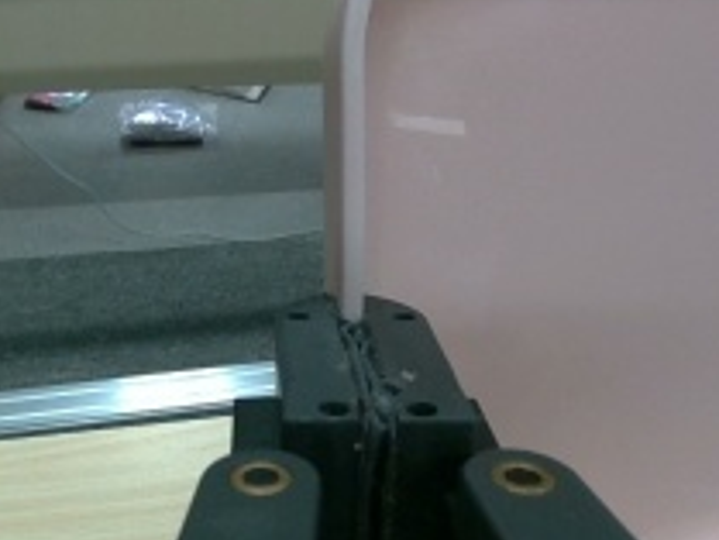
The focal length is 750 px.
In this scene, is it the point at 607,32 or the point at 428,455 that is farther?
the point at 607,32

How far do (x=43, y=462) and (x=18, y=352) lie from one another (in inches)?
39.56

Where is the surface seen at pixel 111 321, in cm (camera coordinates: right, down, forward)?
(-45.7, 9.5, 133.5)

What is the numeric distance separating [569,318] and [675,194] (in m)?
0.04

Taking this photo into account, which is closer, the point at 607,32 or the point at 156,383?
the point at 607,32

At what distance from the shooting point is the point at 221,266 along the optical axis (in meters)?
1.51

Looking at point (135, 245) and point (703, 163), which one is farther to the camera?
point (135, 245)

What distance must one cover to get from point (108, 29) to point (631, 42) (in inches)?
51.09

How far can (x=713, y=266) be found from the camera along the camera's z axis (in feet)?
0.62

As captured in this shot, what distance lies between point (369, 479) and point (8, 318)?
1388mm

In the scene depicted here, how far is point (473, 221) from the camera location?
0.17m

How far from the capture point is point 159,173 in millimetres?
1778

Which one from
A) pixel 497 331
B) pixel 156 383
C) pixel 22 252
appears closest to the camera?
pixel 497 331

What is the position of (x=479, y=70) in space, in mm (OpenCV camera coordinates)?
(25, -43, 167)

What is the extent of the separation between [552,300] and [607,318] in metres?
0.01

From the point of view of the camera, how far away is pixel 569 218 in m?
0.18

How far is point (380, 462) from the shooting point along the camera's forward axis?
8.0 cm

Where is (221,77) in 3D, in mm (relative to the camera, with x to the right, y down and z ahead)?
(-265, -366, 1424)

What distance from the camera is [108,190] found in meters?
1.70

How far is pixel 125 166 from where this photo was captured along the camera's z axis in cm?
179.1

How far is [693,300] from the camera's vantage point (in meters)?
0.19

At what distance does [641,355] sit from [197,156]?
1.77m

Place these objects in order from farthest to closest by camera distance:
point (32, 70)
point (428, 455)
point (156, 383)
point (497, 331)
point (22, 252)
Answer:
point (22, 252) → point (32, 70) → point (156, 383) → point (497, 331) → point (428, 455)
